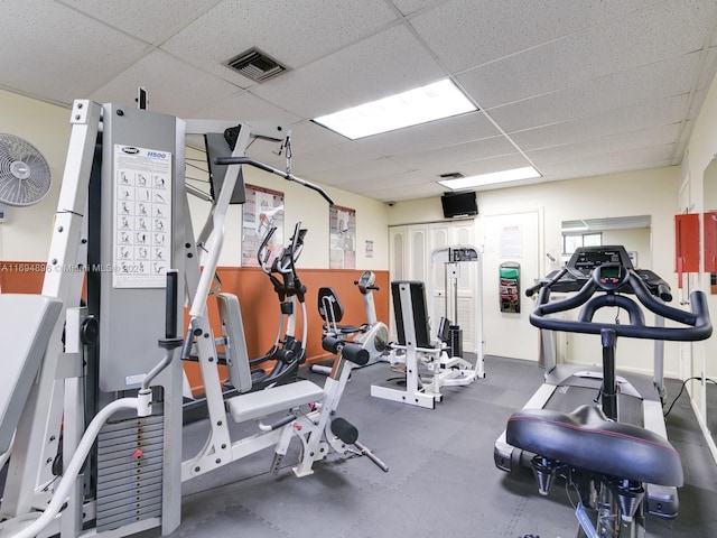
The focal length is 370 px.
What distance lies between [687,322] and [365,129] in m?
2.76

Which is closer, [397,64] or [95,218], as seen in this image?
[95,218]

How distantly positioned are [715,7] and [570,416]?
2019 millimetres

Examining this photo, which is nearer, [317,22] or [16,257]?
[317,22]

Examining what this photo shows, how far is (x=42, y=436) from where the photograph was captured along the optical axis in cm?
123

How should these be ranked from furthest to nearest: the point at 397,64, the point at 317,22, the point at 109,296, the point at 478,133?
the point at 478,133
the point at 397,64
the point at 317,22
the point at 109,296

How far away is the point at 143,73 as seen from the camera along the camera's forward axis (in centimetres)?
230

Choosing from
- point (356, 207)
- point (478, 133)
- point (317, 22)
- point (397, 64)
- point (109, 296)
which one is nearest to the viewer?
point (109, 296)

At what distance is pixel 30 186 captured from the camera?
7.80 feet

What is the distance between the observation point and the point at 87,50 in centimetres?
205

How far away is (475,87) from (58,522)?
10.5 feet

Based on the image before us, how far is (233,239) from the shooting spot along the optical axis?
3980mm

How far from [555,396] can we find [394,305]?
5.24ft

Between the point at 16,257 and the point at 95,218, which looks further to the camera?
the point at 16,257

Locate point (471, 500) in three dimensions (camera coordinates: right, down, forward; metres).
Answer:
(0.61, 1.25, 1.98)

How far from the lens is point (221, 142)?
6.05 feet

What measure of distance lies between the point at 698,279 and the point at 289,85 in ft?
11.2

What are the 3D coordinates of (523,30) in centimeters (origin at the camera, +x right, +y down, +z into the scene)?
(85, -123, 190)

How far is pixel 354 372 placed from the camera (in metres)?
4.62

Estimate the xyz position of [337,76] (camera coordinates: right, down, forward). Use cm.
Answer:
(-13, -123, 236)

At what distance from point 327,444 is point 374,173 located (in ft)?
10.9

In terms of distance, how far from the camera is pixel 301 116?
294 centimetres

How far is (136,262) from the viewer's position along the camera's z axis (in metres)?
1.60
